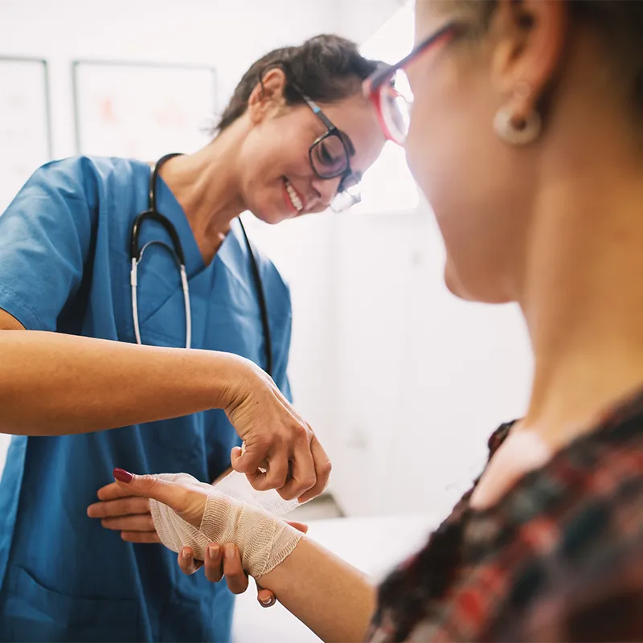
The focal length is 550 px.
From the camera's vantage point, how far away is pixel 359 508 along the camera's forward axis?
2590 mm

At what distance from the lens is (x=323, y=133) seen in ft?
3.29

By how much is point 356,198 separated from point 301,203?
14 centimetres

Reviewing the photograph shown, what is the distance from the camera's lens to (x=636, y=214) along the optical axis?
322 millimetres

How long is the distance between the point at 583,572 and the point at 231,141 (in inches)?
38.7

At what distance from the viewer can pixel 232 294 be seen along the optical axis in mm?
1063

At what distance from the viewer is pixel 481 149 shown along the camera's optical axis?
0.36 m

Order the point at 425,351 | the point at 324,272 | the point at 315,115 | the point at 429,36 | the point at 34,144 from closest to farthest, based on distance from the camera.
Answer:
the point at 429,36
the point at 315,115
the point at 425,351
the point at 34,144
the point at 324,272

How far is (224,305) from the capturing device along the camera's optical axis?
40.9 inches

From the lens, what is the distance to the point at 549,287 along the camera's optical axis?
362 millimetres

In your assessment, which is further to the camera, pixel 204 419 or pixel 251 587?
pixel 251 587

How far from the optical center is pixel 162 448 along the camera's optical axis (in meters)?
0.95

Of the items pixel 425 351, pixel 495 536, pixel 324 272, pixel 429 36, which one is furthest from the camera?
pixel 324 272

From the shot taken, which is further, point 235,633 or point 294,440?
point 235,633

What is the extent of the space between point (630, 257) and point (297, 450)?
0.54 m

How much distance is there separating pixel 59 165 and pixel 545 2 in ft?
2.69

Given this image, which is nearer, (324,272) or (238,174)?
(238,174)

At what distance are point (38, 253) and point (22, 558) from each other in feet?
1.65

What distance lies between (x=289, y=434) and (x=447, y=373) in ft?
3.32

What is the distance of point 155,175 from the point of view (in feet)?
3.30

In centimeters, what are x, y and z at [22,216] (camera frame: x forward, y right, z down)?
(78, -43, -15)

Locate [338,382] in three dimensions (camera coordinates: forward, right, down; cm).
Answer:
(286, 9, 32)

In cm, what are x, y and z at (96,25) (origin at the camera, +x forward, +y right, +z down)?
(240, -98, -129)
